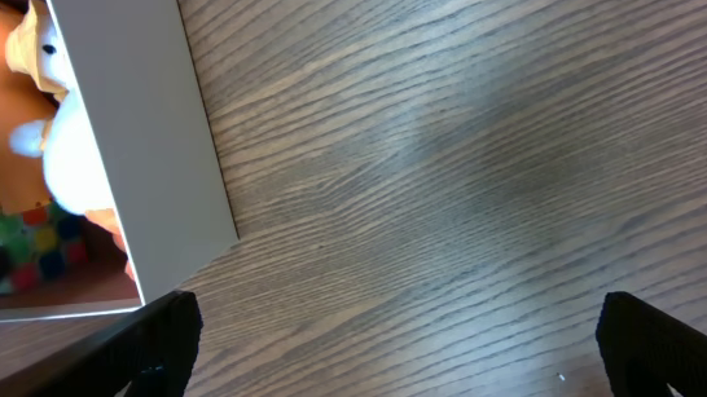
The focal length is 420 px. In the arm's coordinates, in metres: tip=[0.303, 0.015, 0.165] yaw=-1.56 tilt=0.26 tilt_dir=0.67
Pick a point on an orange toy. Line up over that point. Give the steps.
Orange toy: pixel (14, 105)
Spot straight below the gripper: (438, 157)
Error right in the image ≈ -0.260 m
Error up in the image ≈ 0.032 m
Image right, in the arm's axes = (cos(yaw), sin(yaw)) = (cos(-1.56), sin(-1.56)) = (0.011, -1.000)
Image up, in the arm's axes = (-sin(yaw), cos(yaw)) = (1.000, 0.011)
Move = error right × image right + error up × image up = -0.260 × (0.011, -1.000) + 0.032 × (1.000, 0.011) = (0.029, 0.260) m
Goal = tip + move = (0.303, 0.015) + (0.029, 0.260) = (0.332, 0.275) m
Length of the move = √(0.029² + 0.260²) = 0.262 m
Lined up already (within 0.02 m)? 0.262 ≥ 0.02, so no
